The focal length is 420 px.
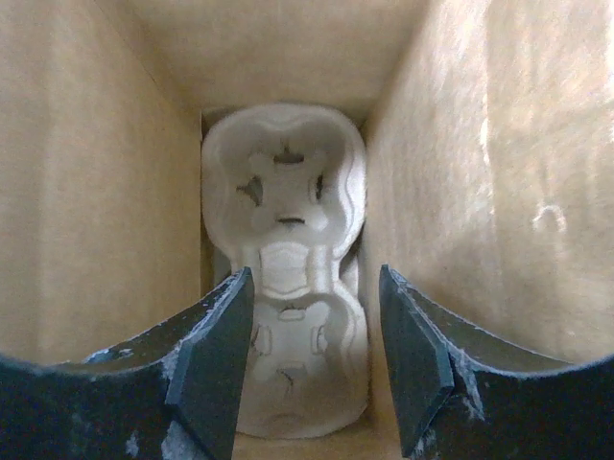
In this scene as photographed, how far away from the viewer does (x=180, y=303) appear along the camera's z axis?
213 mm

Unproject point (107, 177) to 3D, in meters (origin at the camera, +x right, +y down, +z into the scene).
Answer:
(-0.067, -0.018, 0.141)

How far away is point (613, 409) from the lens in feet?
0.116

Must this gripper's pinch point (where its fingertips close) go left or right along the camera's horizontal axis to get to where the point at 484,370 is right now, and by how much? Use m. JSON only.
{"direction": "right", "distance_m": 0.022}

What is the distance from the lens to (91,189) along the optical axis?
130 millimetres

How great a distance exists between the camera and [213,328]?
94 mm

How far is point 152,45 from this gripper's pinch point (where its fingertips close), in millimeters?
125

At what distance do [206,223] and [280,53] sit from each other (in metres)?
0.116

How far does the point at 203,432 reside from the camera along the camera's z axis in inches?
3.40

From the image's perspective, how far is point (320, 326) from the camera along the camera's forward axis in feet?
1.010

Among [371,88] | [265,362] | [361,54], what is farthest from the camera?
[265,362]

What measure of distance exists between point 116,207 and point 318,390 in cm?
19.4

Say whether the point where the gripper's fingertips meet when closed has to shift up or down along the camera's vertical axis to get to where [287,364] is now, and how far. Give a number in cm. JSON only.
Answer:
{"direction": "down", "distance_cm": 8.2}

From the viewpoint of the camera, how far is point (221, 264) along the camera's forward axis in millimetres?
281

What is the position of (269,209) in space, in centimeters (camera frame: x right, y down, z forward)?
(-2.6, -1.4, 29.2)

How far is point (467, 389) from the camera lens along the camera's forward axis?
0.201 feet

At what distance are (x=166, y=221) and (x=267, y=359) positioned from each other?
0.154 meters

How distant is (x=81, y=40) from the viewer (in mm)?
125

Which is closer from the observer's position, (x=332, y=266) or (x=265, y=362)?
(x=332, y=266)

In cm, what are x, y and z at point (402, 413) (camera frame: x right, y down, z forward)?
(2.5, 4.8, 10.7)

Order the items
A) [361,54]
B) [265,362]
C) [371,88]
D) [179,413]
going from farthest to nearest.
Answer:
[265,362] → [371,88] → [361,54] → [179,413]

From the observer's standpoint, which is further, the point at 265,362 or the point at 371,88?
the point at 265,362

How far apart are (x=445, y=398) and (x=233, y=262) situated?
211 millimetres

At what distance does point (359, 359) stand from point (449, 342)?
191 mm

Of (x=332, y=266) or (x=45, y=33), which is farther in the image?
(x=332, y=266)

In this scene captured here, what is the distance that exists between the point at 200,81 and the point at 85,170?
0.112m

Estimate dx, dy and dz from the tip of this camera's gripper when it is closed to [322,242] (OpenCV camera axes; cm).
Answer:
(0.7, -0.9, 12.8)
